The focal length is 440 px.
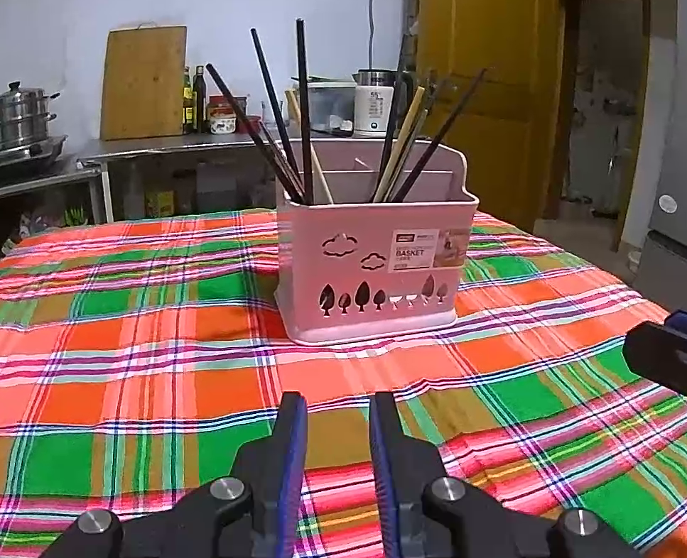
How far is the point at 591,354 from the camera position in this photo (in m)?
0.318

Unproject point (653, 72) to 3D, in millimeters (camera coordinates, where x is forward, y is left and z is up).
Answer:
(2149, -2091, 1414)

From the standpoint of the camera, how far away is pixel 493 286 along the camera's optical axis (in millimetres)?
430

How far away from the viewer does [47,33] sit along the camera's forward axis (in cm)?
118.2

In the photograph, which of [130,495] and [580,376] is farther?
[580,376]

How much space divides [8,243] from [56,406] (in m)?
1.234

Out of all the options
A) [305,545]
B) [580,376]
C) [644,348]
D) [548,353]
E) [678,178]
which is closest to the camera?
[644,348]

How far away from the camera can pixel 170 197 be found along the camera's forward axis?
153.6 centimetres

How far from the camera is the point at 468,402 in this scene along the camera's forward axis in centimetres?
27.2

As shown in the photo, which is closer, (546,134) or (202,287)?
(202,287)

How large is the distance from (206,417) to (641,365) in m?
0.232

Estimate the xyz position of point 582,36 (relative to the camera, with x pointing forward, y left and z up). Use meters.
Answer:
(2.871, -2.011, 2.068)

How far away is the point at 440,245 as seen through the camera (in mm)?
331

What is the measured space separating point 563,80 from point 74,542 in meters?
3.779

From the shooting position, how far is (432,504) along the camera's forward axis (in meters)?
0.070

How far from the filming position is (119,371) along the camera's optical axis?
276 mm

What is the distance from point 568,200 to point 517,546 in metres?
3.977
